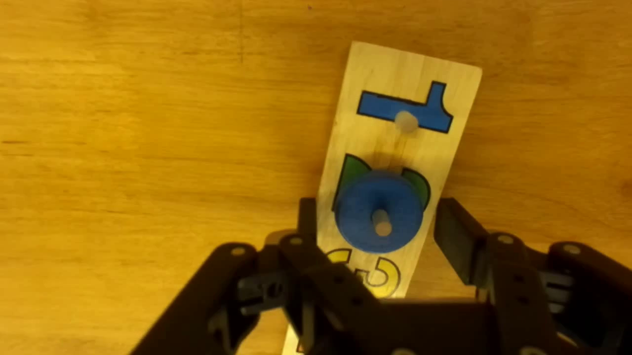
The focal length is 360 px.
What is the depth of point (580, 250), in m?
0.115
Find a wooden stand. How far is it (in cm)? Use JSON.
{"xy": [414, 63], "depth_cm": 14.4}
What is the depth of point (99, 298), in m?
0.199
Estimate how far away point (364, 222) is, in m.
0.152
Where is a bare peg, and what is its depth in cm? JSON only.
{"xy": [406, 122], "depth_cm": 15.0}
